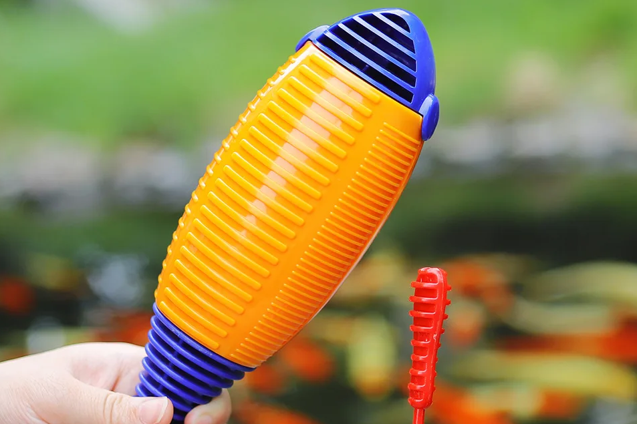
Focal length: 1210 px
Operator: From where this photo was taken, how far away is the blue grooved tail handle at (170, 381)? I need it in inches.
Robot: Somewhere near 21.4 in.
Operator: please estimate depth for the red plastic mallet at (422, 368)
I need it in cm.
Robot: Estimated at 51.2 cm.
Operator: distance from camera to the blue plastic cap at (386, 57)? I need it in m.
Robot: 0.493 m from the camera.
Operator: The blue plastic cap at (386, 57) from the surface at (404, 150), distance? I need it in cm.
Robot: Approximately 3.9 cm.
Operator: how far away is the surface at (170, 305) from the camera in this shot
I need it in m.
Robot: Somewhere near 0.525 m.
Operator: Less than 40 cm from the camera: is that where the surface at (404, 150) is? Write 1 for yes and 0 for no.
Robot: 0
